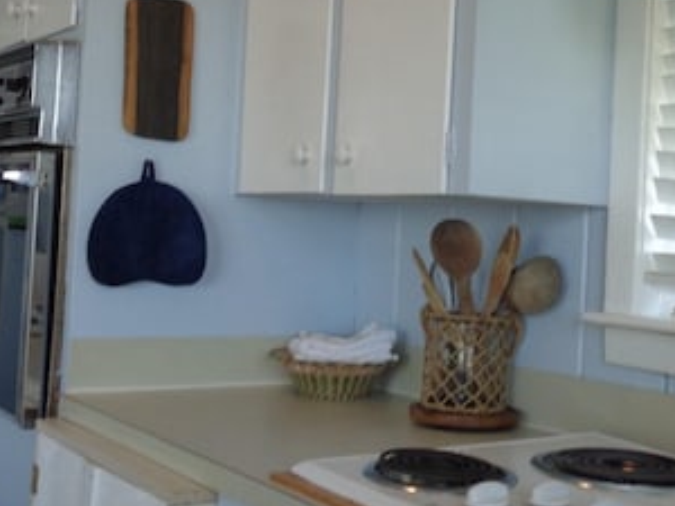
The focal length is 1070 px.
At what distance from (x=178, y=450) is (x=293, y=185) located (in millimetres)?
595

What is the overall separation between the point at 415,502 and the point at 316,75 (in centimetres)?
99

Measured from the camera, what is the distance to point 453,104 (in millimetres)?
1694

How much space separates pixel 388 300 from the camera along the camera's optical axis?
2.40 m

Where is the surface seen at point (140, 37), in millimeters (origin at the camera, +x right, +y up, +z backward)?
(-399, 442, -2234)

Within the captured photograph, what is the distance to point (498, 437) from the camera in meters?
1.85

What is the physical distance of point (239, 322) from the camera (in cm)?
240

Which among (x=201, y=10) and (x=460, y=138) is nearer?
(x=460, y=138)

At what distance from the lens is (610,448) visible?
1643mm

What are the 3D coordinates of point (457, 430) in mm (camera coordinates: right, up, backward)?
(213, -312, -1887)

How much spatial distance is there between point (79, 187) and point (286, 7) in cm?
55

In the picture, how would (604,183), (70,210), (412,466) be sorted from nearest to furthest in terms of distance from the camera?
(412,466), (604,183), (70,210)

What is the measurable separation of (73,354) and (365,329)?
0.60m

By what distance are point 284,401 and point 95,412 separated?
0.37m

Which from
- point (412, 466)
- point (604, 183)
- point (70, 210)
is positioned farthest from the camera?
point (70, 210)

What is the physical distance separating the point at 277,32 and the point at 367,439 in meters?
0.87

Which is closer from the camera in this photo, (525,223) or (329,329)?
(525,223)

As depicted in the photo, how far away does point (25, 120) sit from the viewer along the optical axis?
7.74 ft

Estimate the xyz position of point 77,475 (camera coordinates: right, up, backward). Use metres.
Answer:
(-0.45, -0.39, -1.95)

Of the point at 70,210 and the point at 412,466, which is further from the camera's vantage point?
the point at 70,210

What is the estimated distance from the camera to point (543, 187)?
175cm

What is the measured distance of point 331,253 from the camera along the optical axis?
98.1 inches

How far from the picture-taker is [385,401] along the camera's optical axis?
2.25 meters
